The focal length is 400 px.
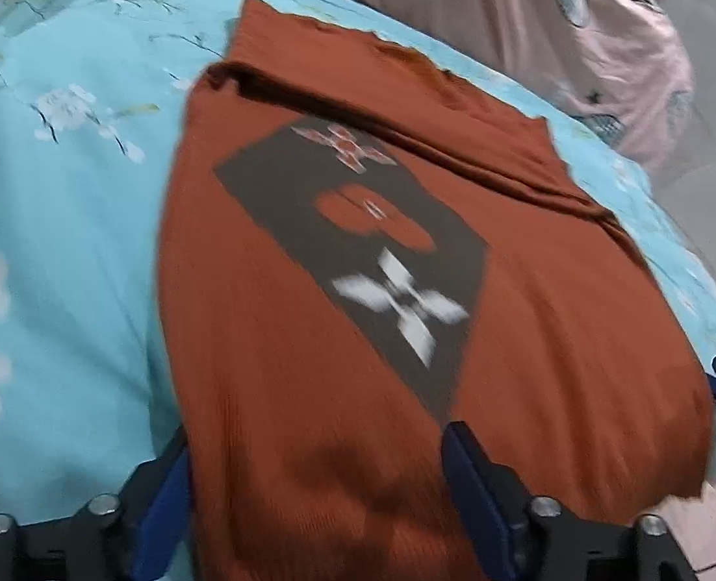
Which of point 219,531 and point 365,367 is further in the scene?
point 365,367

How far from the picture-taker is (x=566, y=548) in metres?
0.057

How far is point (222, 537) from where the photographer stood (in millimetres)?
97

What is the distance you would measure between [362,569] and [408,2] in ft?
2.516

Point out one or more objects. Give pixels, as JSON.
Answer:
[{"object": "rust-orange ribbed knit garment", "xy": [401, 286]}]

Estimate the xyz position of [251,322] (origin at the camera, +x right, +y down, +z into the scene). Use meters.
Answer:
(-0.040, 0.012, 0.149)

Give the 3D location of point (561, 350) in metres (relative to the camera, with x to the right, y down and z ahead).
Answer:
(0.125, 0.034, 0.221)

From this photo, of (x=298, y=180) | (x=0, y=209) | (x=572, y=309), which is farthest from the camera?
(x=572, y=309)

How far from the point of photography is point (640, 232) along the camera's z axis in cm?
61.5

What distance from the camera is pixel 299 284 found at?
167 mm

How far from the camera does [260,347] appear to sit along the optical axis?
144mm

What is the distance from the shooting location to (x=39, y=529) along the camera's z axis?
0.053 meters

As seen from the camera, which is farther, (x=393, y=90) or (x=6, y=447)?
(x=393, y=90)

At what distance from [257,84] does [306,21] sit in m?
0.231

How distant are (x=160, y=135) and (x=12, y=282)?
134mm

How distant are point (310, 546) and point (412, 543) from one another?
0.036m

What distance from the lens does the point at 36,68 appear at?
20.0cm

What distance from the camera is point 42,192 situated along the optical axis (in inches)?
5.99
